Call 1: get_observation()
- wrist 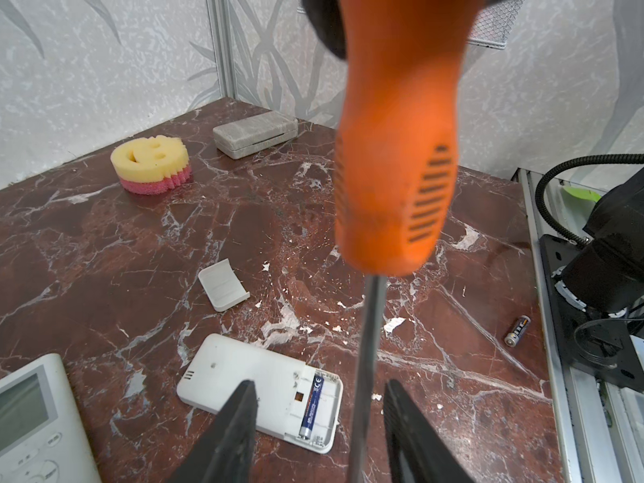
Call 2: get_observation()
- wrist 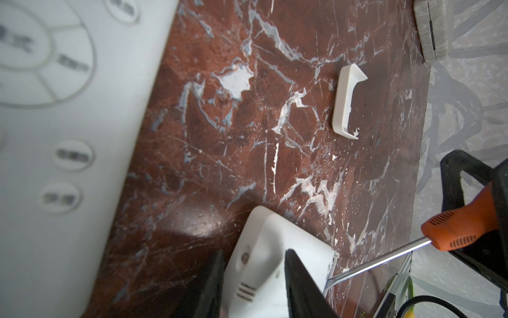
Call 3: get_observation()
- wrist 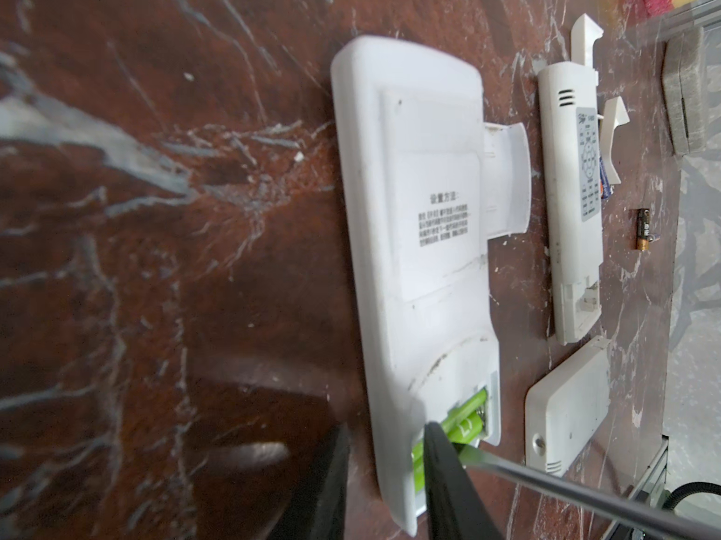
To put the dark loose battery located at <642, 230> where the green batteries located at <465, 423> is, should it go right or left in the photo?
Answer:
left
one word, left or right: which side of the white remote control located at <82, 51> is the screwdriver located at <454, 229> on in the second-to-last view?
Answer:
right
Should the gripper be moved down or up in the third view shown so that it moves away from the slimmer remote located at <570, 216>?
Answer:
down
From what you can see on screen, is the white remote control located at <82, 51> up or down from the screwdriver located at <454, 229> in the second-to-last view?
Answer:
up
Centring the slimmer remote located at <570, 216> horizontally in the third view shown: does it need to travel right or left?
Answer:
left
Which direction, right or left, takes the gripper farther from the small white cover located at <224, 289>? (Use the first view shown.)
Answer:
right
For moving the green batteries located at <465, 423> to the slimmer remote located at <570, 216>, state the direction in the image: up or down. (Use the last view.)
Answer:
up
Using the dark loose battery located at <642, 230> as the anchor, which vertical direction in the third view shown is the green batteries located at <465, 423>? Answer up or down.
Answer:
down
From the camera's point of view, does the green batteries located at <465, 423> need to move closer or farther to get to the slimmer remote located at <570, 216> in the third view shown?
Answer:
farther
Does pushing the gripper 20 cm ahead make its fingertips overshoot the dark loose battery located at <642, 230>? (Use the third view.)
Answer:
nope
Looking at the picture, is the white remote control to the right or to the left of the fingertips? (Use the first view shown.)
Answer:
left
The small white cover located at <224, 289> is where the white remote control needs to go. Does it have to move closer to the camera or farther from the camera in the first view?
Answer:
farther
